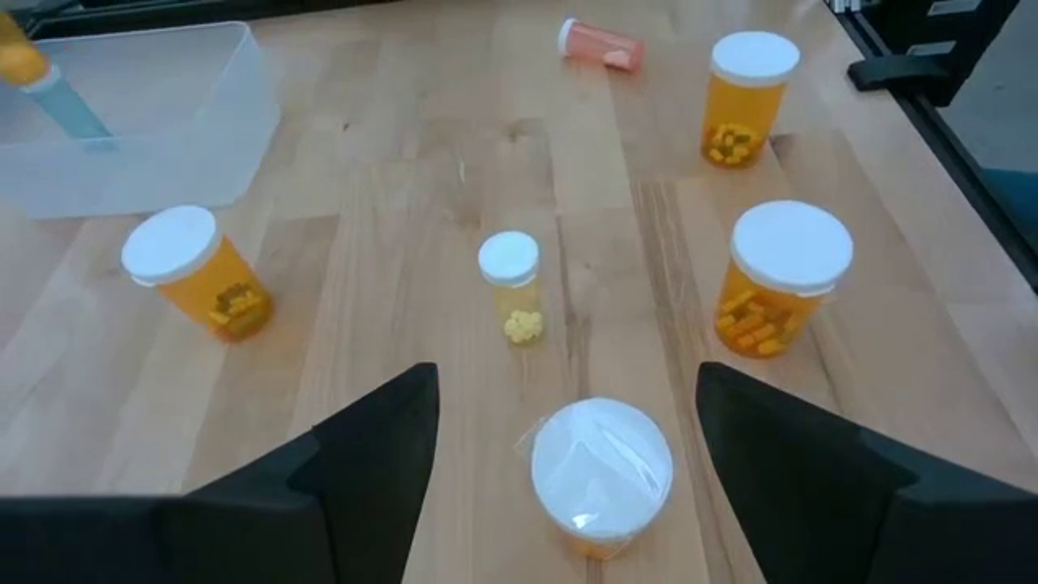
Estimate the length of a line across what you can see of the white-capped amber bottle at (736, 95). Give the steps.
True size ≈ 4.2 cm
Endpoints: (709, 84), (778, 112)
Apparent size = √((778 - 709)² + (112 - 84)²) = 74 px
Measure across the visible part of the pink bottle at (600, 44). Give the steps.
True size ≈ 6.5 cm
Endpoints: (558, 34), (642, 54)
Apparent size = √((642 - 558)² + (54 - 34)²) = 86 px
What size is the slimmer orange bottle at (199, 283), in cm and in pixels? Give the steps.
True size ≈ 7.4 cm
Endpoints: (152, 218), (239, 339)
Apparent size = √((239 - 152)² + (339 - 218)²) = 149 px
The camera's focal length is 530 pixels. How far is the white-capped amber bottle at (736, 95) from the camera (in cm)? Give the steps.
Distance = focal length × true size / apparent size = 530 × 4.2 / 74 = 30.1 cm
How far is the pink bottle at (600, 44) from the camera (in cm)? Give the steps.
Distance = focal length × true size / apparent size = 530 × 6.5 / 86 = 40.1 cm
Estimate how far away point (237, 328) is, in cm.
28.3
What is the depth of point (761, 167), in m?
0.324
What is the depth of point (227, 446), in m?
0.254
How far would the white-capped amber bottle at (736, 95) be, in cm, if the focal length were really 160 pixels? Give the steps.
Distance = focal length × true size / apparent size = 160 × 4.2 / 74 = 9.1 cm
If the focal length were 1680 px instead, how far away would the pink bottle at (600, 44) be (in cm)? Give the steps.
Distance = focal length × true size / apparent size = 1680 × 6.5 / 86 = 127.0 cm
